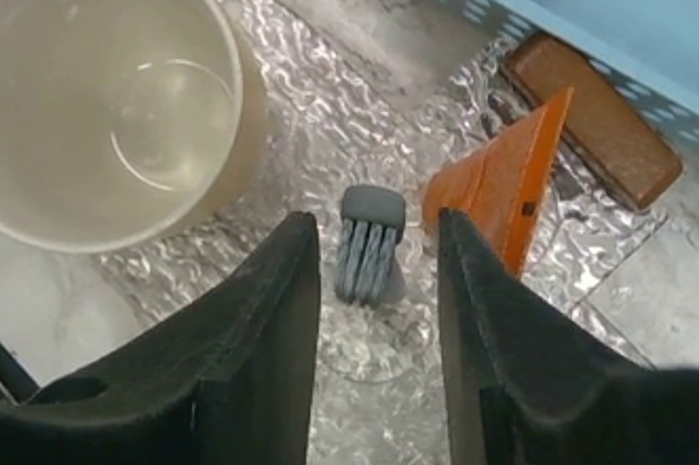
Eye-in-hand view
- left/right shift for the cream mug: 107 millimeters left.
- distance from fingertips to the crinkled shiny sheet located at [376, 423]: 179 millimeters.
